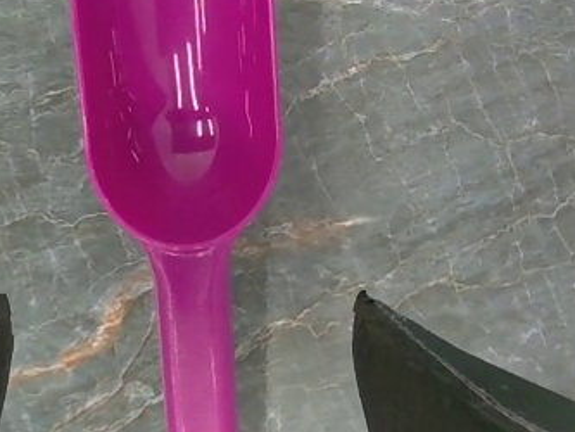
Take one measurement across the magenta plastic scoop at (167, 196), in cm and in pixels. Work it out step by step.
Real span ≈ 4.9 cm
Edges: (102, 200), (269, 190)
Span in pixels = √((269 - 102)² + (200 - 190)²) = 167 px
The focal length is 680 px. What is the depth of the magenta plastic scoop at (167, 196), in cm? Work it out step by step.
Distance from the camera = focal length · real span / span in pixels = 680 · 4.9 / 167 = 20.0 cm
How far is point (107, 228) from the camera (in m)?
0.24
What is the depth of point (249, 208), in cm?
19.8
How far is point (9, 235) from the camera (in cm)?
23.4
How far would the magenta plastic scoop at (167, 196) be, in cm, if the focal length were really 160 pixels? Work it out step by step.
Distance from the camera = focal length · real span / span in pixels = 160 · 4.9 / 167 = 4.7 cm
